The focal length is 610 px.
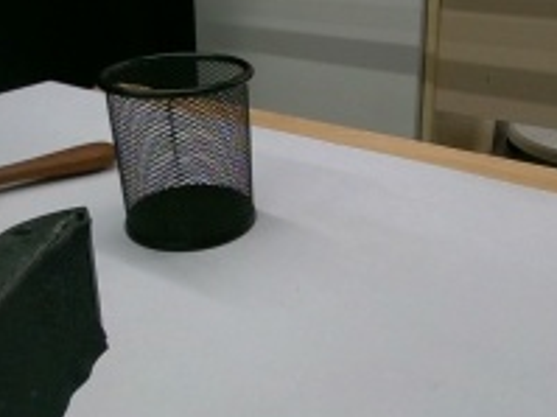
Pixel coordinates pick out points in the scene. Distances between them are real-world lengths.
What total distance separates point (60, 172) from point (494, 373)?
1.120 feet

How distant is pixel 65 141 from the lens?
21.49 inches

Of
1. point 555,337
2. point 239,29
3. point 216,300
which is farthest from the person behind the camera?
point 239,29

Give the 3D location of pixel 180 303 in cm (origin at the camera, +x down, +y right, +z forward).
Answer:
(4.8, -4.9, 31.4)

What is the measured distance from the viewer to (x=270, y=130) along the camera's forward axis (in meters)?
0.56

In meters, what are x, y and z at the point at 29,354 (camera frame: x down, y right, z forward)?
(0.018, -0.030, 0.076)

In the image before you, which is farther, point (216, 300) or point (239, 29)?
point (239, 29)

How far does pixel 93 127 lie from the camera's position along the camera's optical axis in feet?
1.89

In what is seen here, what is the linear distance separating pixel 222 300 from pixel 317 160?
19.7cm

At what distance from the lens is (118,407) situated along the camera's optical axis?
25.0 cm

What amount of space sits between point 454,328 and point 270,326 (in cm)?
8.7

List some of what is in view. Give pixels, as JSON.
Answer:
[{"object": "mesh cup", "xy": [180, 149]}]

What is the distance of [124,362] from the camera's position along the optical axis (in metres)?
0.28

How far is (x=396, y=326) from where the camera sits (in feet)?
0.95

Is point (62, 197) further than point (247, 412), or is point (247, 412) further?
point (62, 197)

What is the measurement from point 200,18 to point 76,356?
6.287 feet

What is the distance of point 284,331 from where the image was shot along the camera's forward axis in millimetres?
288

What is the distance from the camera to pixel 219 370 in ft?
0.87
